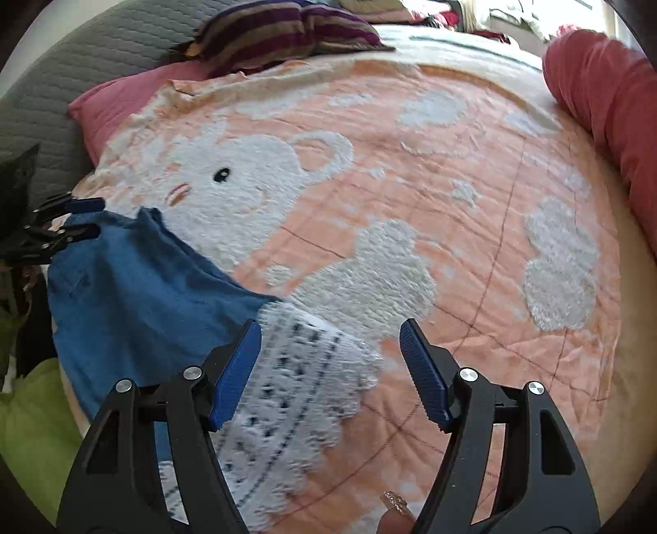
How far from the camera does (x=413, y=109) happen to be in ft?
0.991

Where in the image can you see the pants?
[136, 296]

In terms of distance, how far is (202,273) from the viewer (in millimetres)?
188

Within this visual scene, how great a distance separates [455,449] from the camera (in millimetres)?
44

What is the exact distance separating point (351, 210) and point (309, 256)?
0.185 ft

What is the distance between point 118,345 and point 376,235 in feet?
0.798

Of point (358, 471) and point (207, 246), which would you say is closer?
point (358, 471)

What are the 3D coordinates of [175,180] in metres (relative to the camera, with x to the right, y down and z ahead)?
(-0.231, -0.124, 0.317)

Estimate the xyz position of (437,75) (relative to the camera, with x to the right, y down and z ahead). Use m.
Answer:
(0.216, -0.369, 0.364)

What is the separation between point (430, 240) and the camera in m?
0.183

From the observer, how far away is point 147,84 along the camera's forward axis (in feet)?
1.562

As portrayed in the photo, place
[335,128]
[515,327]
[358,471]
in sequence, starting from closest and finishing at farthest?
1. [358,471]
2. [515,327]
3. [335,128]

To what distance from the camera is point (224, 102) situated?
0.457 meters

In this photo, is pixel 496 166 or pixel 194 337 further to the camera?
pixel 496 166

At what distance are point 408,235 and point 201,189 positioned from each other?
0.250 meters

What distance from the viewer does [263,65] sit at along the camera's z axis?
54.1 cm

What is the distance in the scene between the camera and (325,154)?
0.892ft

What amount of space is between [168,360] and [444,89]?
51.9cm
